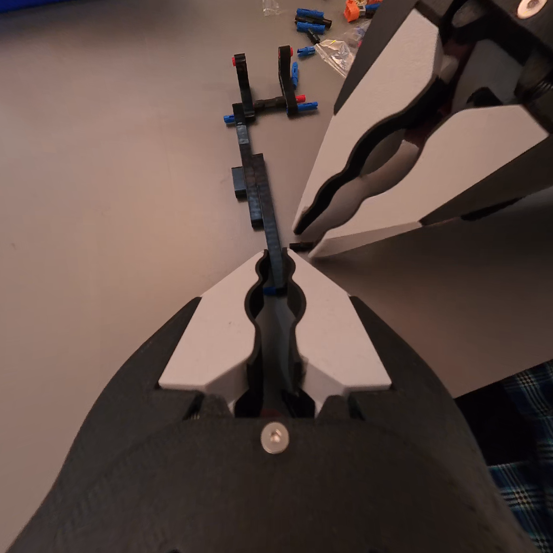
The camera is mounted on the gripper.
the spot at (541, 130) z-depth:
7.1 cm
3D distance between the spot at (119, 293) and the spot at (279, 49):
20.2 cm
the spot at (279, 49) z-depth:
16.5 cm
